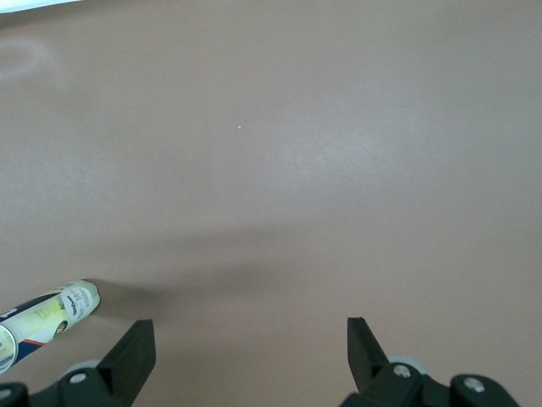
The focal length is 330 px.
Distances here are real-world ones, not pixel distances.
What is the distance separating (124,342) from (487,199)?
0.65 meters

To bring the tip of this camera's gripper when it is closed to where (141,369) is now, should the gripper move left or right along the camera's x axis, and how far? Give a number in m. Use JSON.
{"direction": "left", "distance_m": 0.044}

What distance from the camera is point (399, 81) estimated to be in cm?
58.8

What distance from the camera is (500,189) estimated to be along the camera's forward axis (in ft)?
1.94

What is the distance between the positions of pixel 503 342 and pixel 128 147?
2.610 ft

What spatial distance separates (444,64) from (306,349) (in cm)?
58.3

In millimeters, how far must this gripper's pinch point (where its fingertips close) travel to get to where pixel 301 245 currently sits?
456

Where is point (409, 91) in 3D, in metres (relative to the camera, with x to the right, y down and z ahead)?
(0.247, -0.205, 0.588)

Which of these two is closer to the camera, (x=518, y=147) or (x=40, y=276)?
(x=518, y=147)

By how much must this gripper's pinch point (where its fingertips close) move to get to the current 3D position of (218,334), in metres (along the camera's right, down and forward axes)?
(-0.096, 0.192, 0.470)

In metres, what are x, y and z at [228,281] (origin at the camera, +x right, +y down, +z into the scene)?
(-0.085, 0.146, 0.626)

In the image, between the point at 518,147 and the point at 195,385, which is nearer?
the point at 518,147

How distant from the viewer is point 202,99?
608 millimetres

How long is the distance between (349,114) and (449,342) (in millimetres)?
465

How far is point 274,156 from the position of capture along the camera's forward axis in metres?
0.61

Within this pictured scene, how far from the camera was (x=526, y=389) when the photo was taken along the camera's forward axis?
610 millimetres

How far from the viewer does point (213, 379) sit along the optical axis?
2.099 feet

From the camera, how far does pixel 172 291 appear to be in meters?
0.63

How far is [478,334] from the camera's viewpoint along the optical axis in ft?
2.00

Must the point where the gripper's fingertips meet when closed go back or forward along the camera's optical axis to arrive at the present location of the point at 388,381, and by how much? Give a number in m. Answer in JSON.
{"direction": "back", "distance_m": 0.063}

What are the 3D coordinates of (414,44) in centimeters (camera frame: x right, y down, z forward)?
(25.4, -28.7, 58.3)

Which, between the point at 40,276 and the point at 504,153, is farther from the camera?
the point at 40,276

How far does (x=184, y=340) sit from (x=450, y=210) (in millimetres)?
562

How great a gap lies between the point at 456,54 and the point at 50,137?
30.37 inches

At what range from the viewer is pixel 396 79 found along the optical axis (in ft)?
1.93
